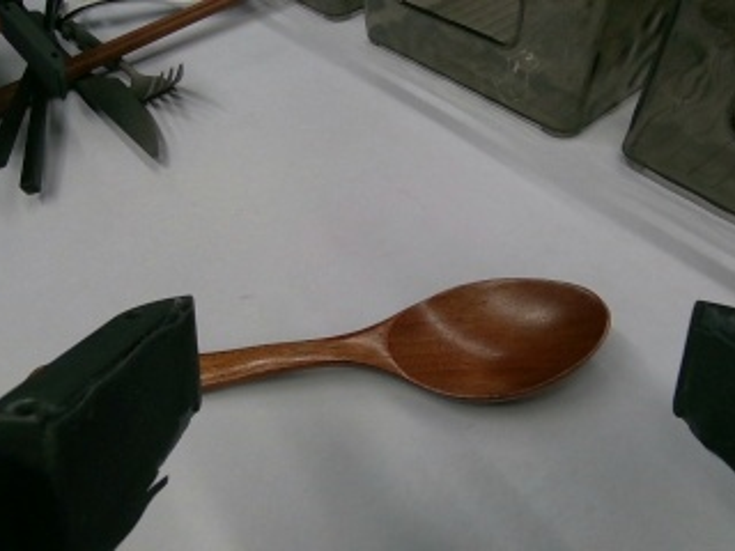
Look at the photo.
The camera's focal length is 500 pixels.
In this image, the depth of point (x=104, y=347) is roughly 67 millimetres.
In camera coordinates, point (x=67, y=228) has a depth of 220 millimetres.
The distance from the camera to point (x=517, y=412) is 146 millimetres.
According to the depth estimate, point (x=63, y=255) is 209 millimetres from the camera.
